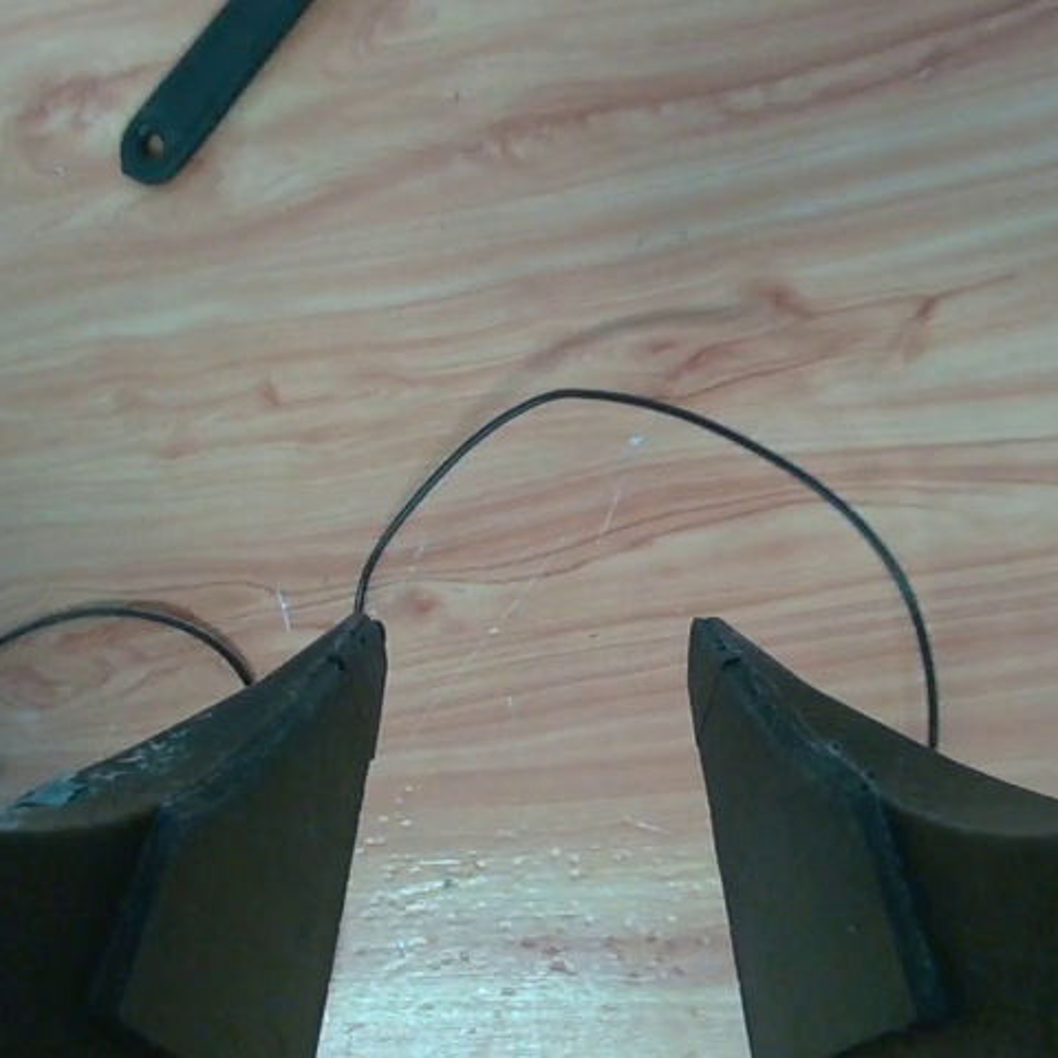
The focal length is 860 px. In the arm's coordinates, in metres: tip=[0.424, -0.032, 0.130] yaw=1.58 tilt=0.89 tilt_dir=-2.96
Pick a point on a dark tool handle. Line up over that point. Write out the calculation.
Dark tool handle: pixel (225, 56)
Spot straight below the gripper: (592, 589)
Error right in the picture: about -0.116 m
Error up in the picture: about 0.168 m
Picture right, in the arm's axes = (cos(yaw), sin(yaw)) = (cos(1.58), sin(1.58)) = (-0.009, 1.000)
Picture up, in the arm's axes = (-sin(yaw), cos(yaw)) = (-1.000, -0.009)
Move = error right * picture right + error up * picture up = -0.116 * (-0.009, 1.000) + 0.168 * (-1.000, -0.009) = (-0.167, -0.118) m
New position = tip + move = (0.424, -0.032) + (-0.167, -0.118) = (0.257, -0.150) m
Distance to move = sqrt((-0.167)^2 + (-0.118)^2) = 0.204 m
Already lined up (within 0.02 m)? 0.204 >= 0.02, so no
